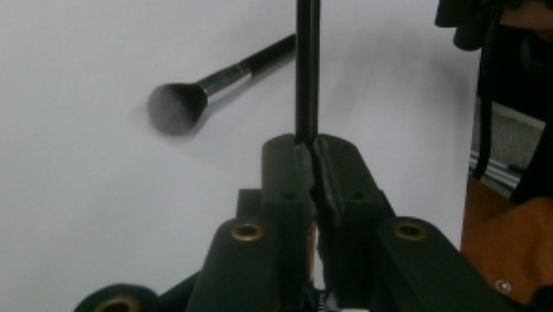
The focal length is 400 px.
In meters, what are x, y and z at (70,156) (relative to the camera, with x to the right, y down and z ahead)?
(-0.126, 0.000, 0.240)

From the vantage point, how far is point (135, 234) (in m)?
0.22

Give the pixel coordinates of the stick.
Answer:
[307,33]

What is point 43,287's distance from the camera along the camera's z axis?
19.0 cm

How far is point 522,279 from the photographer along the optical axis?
298mm

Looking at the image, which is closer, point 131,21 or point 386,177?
point 386,177

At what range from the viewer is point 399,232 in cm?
7.0

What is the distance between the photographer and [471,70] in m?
0.41

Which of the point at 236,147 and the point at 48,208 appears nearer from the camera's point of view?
the point at 48,208

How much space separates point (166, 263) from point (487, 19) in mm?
272

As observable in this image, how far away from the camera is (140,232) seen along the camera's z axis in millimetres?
219

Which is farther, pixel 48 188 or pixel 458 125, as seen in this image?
pixel 458 125

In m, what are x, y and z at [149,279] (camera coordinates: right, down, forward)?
(-0.065, 0.063, 0.204)

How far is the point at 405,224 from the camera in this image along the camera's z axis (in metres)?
0.07

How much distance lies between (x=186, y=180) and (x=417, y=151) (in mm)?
180

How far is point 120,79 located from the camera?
0.962 ft

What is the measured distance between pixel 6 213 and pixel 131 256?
7.1 cm

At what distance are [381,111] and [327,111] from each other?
49 mm
